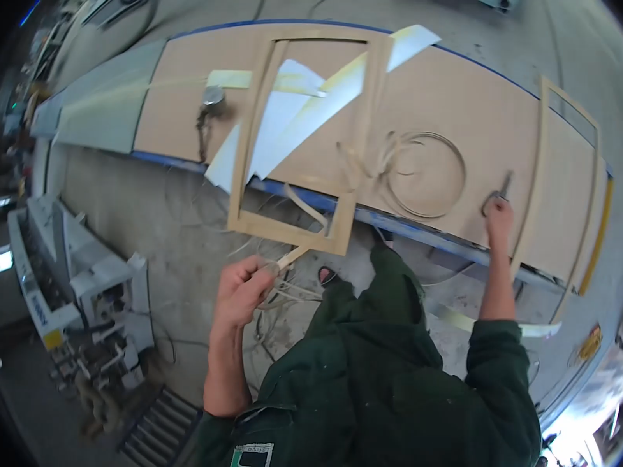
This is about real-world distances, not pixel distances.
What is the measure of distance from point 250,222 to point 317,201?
0.23 metres

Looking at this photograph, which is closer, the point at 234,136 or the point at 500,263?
the point at 500,263

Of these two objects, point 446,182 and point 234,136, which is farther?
point 234,136

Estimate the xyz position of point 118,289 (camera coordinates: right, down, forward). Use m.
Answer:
(-1.778, 0.505, 1.616)

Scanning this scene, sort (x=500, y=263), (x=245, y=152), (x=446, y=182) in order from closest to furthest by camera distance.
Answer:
(x=500, y=263)
(x=446, y=182)
(x=245, y=152)

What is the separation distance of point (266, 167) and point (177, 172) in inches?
42.37

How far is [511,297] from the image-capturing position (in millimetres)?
341

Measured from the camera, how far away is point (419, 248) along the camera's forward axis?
4.087ft

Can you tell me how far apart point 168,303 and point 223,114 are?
1.80 metres

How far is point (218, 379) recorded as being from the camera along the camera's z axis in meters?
0.32

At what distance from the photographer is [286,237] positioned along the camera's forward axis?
2.500 feet

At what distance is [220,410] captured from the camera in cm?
30.6

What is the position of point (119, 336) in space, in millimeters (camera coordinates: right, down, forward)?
(-1705, 896, 1444)

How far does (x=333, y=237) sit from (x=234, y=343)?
18.43 inches

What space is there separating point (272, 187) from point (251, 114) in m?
0.27

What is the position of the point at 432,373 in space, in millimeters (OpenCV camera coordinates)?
(159, 186, 247)

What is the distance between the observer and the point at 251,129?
2.400 ft

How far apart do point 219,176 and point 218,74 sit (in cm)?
40.3

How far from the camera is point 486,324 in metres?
0.34

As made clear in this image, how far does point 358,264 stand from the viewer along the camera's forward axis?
1368mm

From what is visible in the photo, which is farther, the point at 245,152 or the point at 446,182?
the point at 245,152

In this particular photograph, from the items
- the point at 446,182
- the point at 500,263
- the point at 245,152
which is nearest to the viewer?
the point at 500,263

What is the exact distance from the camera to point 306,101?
0.68 m
